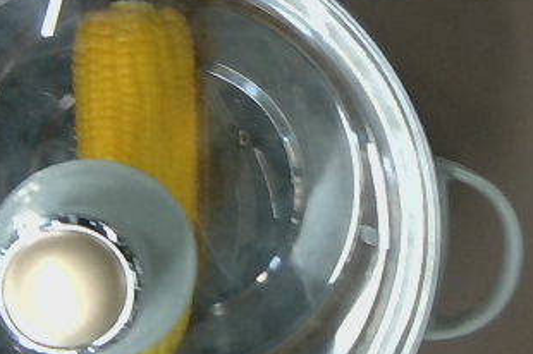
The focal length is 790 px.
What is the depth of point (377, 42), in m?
0.417
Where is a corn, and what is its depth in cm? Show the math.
Pixel: (134, 79)
Opposite edges: (76, 113), (196, 113)
Span in the image = 196 - 76 = 120 px
Physical span ≈ 4.7 cm
Depth = focal length · physical span / span in the image = 790 · 4.7 / 120 = 30.9 cm
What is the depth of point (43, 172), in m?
0.261
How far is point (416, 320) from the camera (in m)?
0.301
